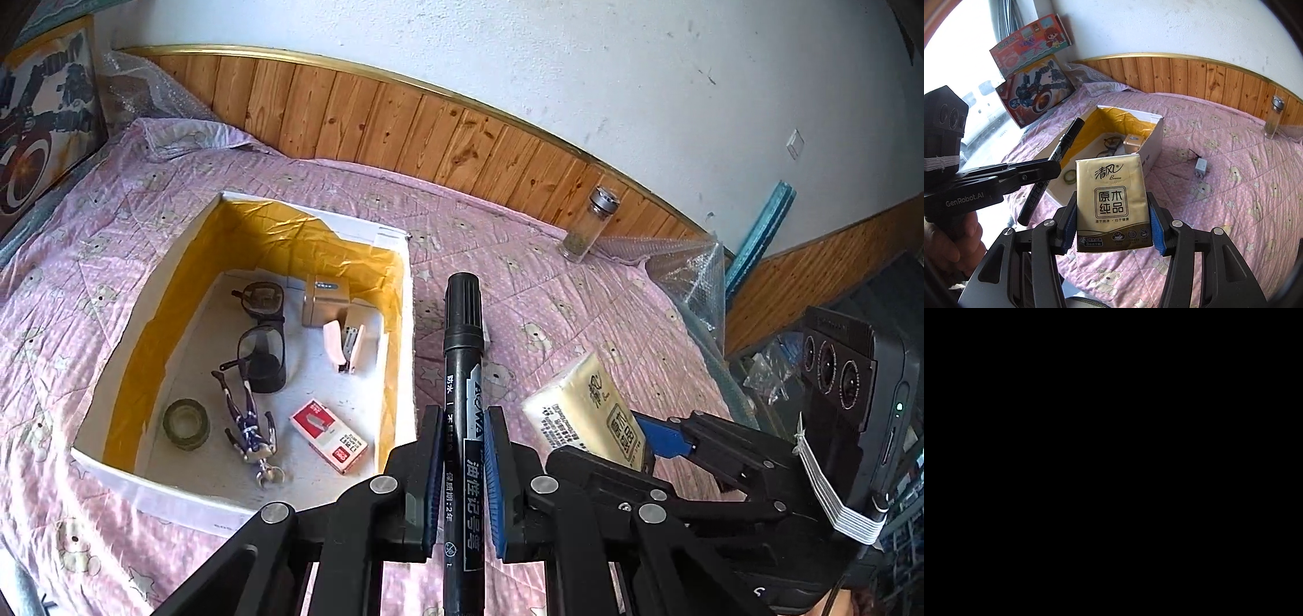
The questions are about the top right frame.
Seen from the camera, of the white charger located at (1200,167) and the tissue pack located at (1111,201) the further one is the white charger.
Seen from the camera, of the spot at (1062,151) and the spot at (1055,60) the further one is the spot at (1055,60).
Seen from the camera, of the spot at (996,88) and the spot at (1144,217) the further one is the spot at (996,88).
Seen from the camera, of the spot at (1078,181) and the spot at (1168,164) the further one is the spot at (1168,164).
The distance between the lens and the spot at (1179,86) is 0.611 meters.
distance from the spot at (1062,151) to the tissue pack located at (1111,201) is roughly 0.076 meters
